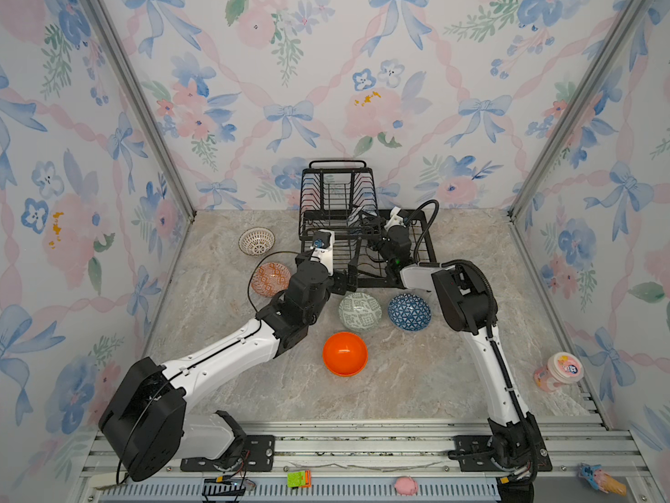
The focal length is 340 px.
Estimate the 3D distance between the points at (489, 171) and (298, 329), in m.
0.879
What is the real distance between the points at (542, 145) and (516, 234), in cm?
30.8
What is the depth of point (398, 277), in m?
0.898
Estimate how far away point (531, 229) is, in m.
1.174
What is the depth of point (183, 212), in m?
1.225
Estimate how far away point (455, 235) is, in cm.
116.2
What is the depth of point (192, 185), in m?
1.167
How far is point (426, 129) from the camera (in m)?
1.012
